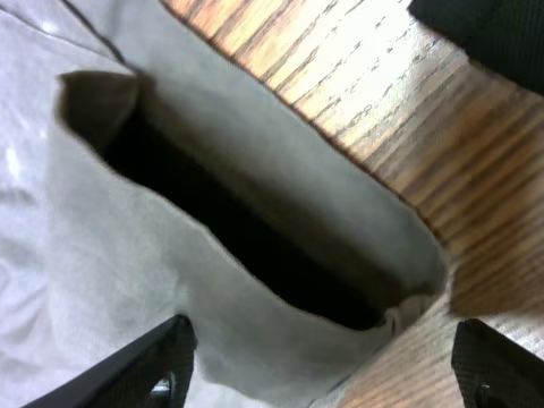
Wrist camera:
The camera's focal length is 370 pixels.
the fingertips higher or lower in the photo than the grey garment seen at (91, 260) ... lower
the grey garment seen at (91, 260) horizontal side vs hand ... left
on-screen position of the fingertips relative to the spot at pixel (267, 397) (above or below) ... above
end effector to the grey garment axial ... 19 mm
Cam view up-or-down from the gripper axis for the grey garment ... up
